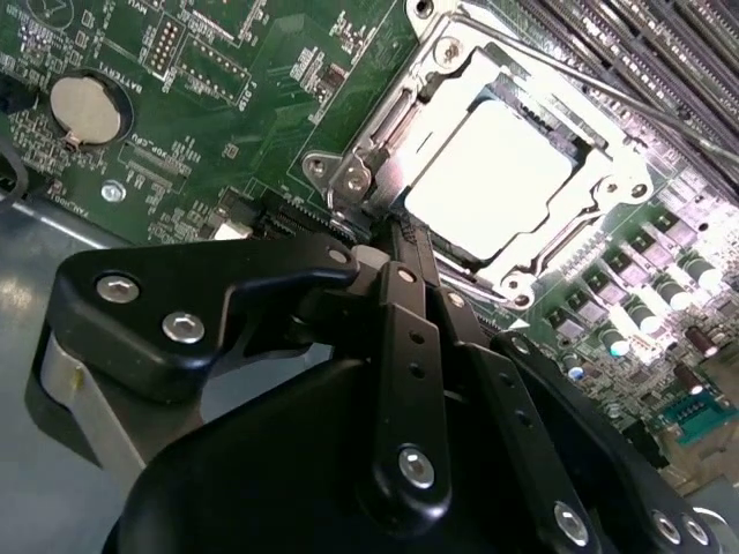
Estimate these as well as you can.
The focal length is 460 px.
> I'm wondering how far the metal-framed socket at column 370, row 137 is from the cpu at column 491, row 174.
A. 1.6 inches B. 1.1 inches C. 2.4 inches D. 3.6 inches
A
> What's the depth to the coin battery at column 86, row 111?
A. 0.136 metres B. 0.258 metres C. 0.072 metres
A
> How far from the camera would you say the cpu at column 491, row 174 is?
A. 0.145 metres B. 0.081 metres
A
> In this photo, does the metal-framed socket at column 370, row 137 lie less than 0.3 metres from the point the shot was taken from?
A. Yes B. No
A
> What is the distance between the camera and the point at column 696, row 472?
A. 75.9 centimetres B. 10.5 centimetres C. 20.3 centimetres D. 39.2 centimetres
C
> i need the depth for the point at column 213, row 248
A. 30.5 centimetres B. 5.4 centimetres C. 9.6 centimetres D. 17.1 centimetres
C
